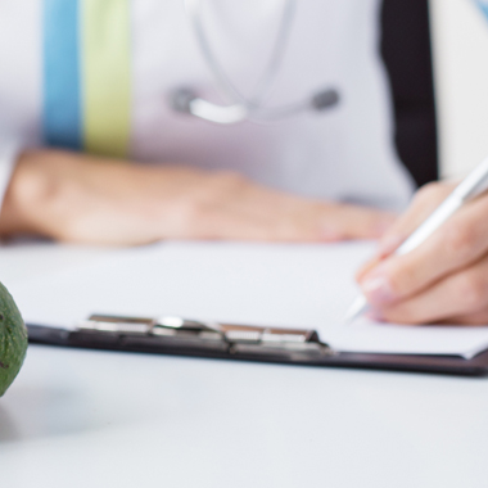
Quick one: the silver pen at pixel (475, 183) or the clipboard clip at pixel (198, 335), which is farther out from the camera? the silver pen
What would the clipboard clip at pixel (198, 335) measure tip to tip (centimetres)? about 10.0 cm
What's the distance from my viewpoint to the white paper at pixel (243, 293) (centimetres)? about 59.3 cm
